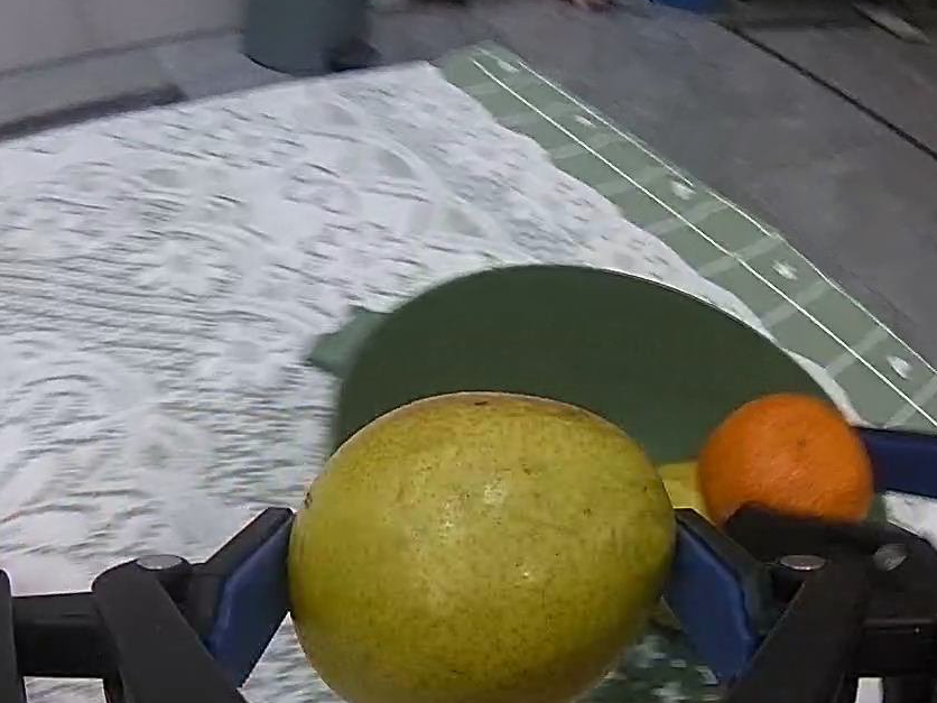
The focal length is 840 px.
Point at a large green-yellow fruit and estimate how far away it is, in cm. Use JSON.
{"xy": [480, 549], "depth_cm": 12.1}
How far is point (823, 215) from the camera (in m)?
1.53
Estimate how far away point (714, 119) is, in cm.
174.9
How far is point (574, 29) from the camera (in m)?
2.00
